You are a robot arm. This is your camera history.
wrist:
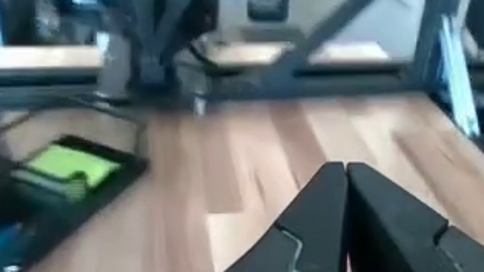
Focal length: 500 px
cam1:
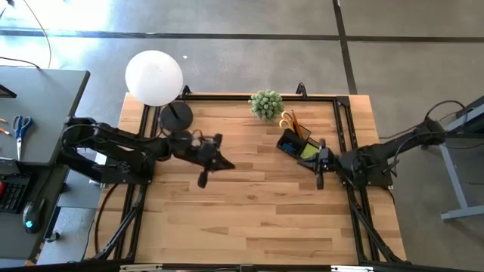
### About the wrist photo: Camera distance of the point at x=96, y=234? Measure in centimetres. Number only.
43.5

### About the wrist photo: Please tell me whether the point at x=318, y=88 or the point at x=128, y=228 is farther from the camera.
point at x=318, y=88

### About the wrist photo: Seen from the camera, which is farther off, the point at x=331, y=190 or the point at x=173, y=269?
point at x=173, y=269

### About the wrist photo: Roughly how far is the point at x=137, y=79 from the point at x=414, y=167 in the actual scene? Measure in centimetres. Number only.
33.9

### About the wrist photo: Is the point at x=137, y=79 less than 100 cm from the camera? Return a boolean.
true

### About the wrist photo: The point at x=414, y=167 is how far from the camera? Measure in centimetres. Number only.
52.0

